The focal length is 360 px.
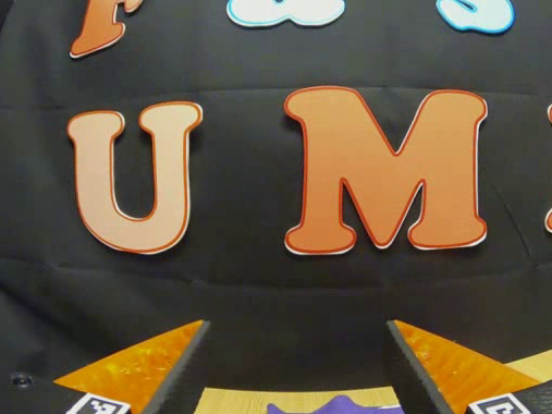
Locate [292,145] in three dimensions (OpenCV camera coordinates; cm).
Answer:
(2.8, -12.2, 59.9)

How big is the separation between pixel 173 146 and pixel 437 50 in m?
0.548

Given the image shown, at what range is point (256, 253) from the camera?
62.8cm

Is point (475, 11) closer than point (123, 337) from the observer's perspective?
Yes

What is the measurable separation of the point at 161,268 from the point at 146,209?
13.3 cm

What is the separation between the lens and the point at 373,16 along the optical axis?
56.1 centimetres

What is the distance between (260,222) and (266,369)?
0.370m

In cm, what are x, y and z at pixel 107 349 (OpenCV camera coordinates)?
(-39.5, 38.6, 68.6)

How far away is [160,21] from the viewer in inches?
24.08

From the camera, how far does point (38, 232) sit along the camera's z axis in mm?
662

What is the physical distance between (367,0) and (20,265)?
102.7 cm

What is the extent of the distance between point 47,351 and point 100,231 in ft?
1.443

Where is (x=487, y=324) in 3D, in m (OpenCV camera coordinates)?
(0.457, 0.308, 0.628)

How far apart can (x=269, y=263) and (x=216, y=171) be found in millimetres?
211

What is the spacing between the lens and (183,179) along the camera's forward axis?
0.619m

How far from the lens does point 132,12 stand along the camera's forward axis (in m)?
0.616

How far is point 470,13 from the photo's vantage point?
539 millimetres

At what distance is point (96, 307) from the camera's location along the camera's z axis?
2.198 ft

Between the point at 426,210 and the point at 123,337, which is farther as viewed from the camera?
the point at 123,337

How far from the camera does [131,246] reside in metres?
0.646
